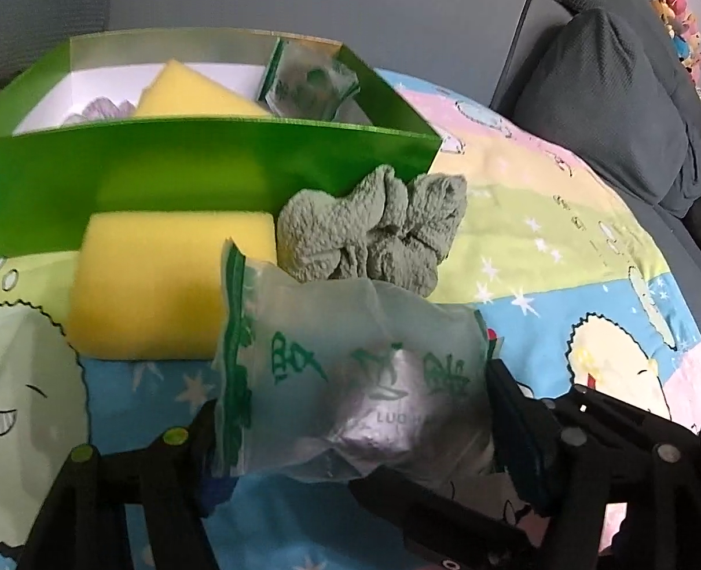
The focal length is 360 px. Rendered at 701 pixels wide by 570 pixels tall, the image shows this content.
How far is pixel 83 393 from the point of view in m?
0.11

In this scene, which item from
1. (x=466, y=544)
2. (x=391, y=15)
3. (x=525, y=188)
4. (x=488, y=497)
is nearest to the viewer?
(x=466, y=544)

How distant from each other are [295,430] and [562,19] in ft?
2.73

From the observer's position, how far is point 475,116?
42.9 centimetres

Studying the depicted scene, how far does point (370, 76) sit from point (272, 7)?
30.0 cm

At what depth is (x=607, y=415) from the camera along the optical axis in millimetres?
114

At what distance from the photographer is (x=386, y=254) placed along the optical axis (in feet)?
0.51

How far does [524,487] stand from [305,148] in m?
0.14

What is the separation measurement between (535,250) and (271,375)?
24.1cm

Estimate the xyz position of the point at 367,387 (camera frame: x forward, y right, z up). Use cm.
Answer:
(7.6, 0.3, -2.3)

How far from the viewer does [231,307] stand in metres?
0.09

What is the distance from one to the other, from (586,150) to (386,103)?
1.721 ft

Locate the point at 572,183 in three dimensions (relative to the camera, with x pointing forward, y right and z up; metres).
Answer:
(0.414, 0.309, 0.142)

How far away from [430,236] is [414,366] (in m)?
0.10

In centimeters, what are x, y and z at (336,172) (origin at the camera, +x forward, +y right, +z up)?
(15.6, -0.7, 5.1)

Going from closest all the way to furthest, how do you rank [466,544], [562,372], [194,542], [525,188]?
[194,542]
[466,544]
[562,372]
[525,188]

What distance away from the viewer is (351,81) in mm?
213

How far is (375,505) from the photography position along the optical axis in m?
0.08

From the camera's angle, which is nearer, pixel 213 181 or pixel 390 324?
pixel 390 324

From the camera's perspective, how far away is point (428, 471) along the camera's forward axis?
0.09 meters

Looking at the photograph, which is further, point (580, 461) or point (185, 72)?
point (185, 72)

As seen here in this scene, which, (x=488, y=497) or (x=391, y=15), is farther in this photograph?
(x=391, y=15)

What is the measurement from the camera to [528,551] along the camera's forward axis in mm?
61
